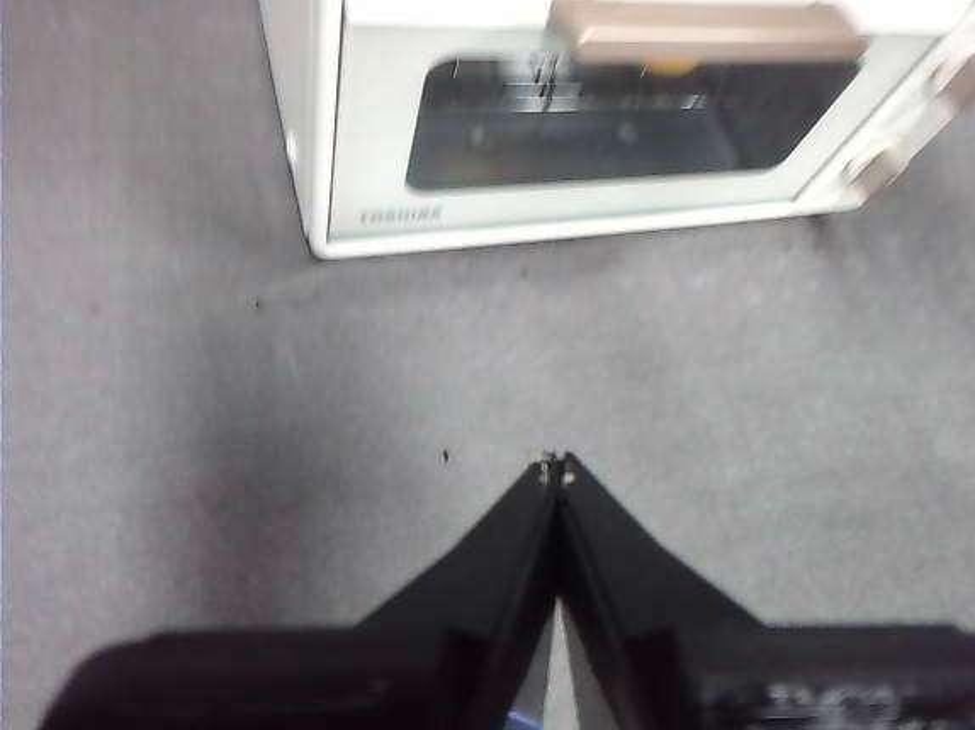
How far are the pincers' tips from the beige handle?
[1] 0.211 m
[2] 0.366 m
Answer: [1] 0.211 m
